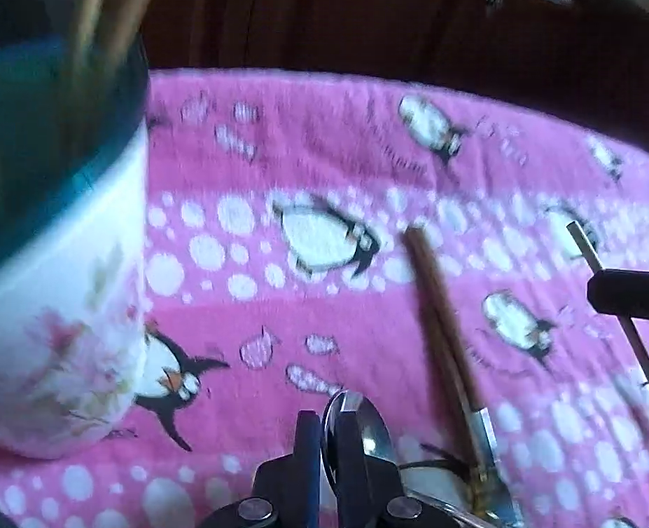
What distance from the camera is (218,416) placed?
159mm

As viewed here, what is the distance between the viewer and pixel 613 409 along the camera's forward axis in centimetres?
20.0

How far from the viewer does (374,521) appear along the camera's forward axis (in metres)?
0.074

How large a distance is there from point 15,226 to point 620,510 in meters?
0.265

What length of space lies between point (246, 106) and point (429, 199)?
0.406 ft

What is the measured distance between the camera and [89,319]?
93mm

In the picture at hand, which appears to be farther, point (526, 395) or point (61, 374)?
point (526, 395)

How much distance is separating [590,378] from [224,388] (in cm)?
20.3

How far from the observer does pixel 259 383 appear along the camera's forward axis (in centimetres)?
17.2

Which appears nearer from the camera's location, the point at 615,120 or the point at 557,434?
the point at 557,434

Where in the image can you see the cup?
[1,313]

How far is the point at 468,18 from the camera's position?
68.6 centimetres

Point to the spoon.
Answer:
(365, 433)

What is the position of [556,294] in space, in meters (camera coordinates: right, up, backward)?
(0.150, -0.015, -0.251)

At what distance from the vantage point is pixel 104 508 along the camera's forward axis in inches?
4.88

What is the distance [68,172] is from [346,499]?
0.286 ft

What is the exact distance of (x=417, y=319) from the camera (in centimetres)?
21.2

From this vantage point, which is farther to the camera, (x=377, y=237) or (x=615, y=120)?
(x=615, y=120)

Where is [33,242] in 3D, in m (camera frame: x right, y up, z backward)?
(-0.052, 0.006, -0.065)
